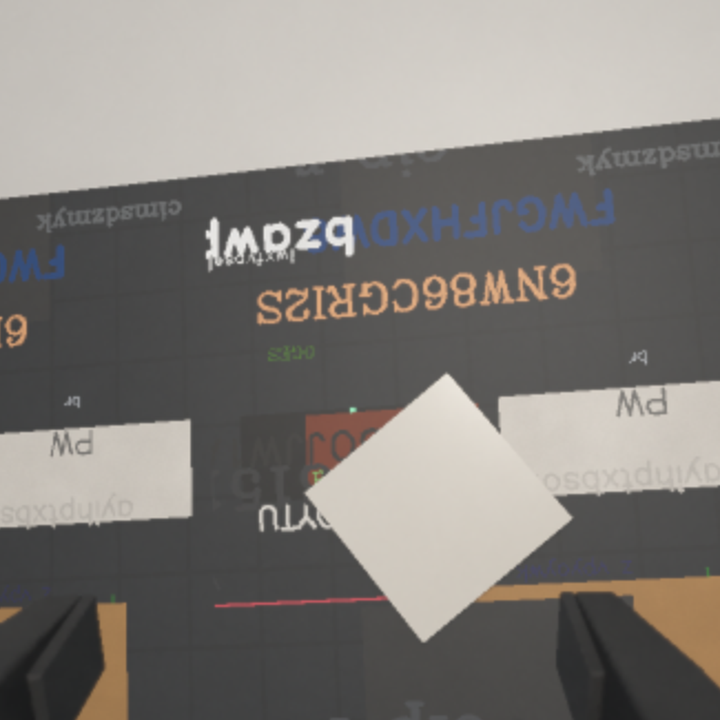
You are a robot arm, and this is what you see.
<question>For this image, is the tile seen at (x=437, y=506) less than 10 cm away from the camera? Reply YES or NO.</question>
<answer>NO</answer>
<question>What distance separates pixel (x=426, y=211) from the camera? [centimetres] No need to be exact.</question>
<answer>Roughly 32 cm</answer>
<question>I want the one farther from the camera, pixel (x=209, y=324) or pixel (x=466, y=712).</question>
<answer>Pixel (x=209, y=324)</answer>
<question>Report the depth value at pixel (x=417, y=60). [centimetres] No need to be exact.</question>
<answer>Roughly 34 cm</answer>
<question>Looking at this photo, what's the depth of pixel (x=410, y=379)? [centimetres] No need to be exact.</question>
<answer>Roughly 31 cm</answer>
<question>From where this photo was taken, how far away is pixel (x=216, y=138)? [centimetres] No need to be exact.</question>
<answer>Roughly 35 cm</answer>
<question>Depth to pixel (x=198, y=641), please. [centimetres] No need to be exact.</question>
<answer>Roughly 31 cm</answer>
